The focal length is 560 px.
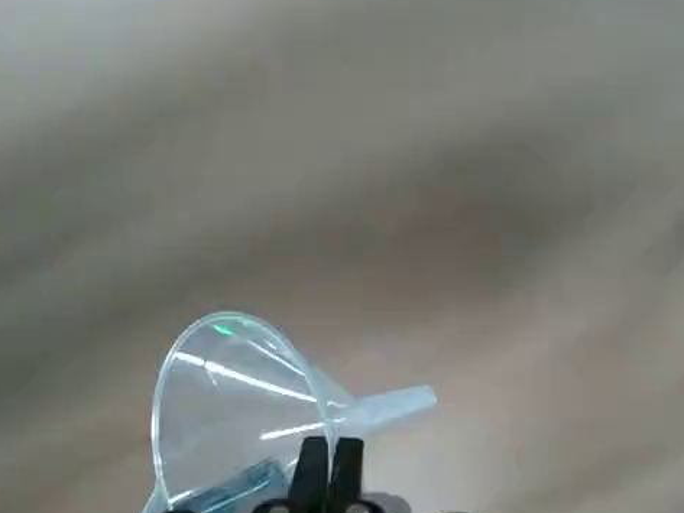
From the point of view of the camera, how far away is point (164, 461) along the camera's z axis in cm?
20.5

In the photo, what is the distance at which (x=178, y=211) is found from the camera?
14.06 inches

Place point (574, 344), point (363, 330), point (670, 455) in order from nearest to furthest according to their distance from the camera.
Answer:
point (363, 330) < point (574, 344) < point (670, 455)

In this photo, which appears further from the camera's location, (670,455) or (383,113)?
(670,455)

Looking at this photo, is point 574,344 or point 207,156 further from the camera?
point 574,344

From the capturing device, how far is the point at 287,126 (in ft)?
1.138

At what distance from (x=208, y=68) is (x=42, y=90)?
0.090 m

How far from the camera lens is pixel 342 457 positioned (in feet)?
0.445

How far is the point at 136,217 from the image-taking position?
35.4cm

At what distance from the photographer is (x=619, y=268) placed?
0.439 m

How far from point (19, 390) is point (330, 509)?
1.178 ft

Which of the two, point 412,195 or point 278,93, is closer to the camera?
point 278,93

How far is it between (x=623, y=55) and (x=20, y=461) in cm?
51.2

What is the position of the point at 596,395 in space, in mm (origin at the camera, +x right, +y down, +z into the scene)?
(233, 127, 497)

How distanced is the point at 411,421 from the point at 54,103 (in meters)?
0.346

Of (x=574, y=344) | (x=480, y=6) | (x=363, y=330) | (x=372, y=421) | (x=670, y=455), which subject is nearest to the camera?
(x=372, y=421)

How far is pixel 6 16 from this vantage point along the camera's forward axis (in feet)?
0.977

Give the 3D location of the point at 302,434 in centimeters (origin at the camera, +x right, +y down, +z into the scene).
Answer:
(-1.5, 7.0, 21.8)

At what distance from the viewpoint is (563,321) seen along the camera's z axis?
0.452 m

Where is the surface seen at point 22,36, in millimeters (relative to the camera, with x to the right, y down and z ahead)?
(-166, -114, 303)

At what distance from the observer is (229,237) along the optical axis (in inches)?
14.59

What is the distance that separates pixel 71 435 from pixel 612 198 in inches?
17.22

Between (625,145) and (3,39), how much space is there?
0.389 meters
